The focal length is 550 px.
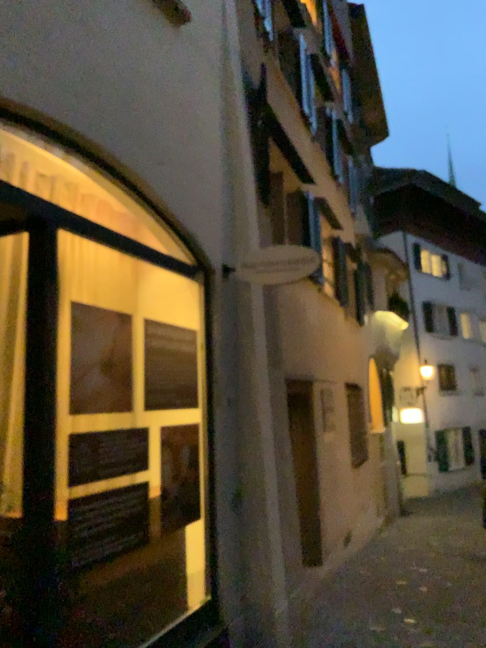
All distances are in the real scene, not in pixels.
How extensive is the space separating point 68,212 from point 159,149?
3.12ft

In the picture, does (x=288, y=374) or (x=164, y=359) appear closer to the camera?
(x=164, y=359)

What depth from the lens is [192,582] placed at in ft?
11.0

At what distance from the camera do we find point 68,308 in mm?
2479

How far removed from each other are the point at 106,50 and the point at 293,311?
266 centimetres

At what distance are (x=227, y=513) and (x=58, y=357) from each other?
195 centimetres

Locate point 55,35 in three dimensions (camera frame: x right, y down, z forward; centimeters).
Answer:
(-85, -128, 248)

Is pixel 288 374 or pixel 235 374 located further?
pixel 288 374

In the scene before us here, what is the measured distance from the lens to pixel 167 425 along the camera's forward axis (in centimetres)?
315

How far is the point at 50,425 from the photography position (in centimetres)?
229

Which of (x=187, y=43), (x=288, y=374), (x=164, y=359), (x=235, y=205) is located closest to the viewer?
(x=164, y=359)

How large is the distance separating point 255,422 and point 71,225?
2.12 meters

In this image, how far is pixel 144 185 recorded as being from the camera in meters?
3.12

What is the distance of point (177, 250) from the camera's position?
3.44 meters

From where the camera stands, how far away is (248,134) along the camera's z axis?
4.61 meters

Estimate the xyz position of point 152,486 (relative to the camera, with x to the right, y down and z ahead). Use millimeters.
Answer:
(-480, 901, 2906)

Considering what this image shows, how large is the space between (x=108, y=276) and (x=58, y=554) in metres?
2.00

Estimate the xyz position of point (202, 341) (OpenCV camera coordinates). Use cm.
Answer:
(-27, 17, 370)

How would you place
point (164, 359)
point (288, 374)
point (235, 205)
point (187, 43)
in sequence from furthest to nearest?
point (288, 374)
point (235, 205)
point (187, 43)
point (164, 359)

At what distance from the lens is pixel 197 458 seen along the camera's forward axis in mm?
3492

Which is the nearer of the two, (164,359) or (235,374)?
(164,359)

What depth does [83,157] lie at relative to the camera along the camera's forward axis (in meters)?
2.67

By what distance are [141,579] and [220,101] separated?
3.40m
